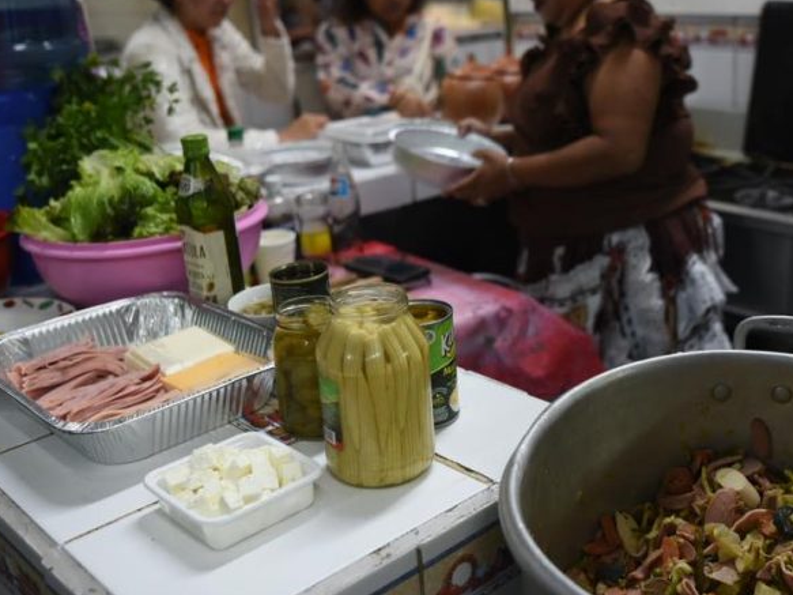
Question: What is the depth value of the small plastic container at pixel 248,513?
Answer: The camera is 96.5 cm from the small plastic container at pixel 248,513.

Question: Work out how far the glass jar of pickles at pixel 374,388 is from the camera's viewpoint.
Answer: Looks like 99.7 cm.

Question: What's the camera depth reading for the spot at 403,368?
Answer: The camera is 100.0 cm from the spot at 403,368.

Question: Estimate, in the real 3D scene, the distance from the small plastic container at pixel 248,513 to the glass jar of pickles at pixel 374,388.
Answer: Around 13.9 cm.

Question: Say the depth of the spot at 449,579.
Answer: Depth: 100.2 cm.

